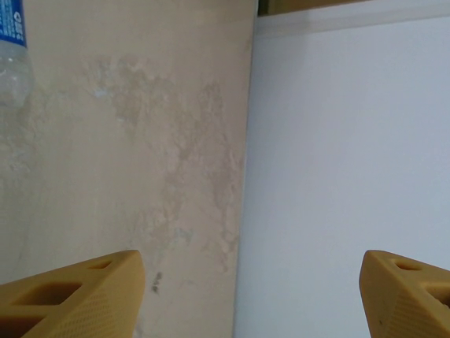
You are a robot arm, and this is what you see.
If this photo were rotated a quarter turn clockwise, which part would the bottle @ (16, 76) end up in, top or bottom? Top
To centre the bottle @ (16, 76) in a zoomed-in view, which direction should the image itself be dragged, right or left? Right
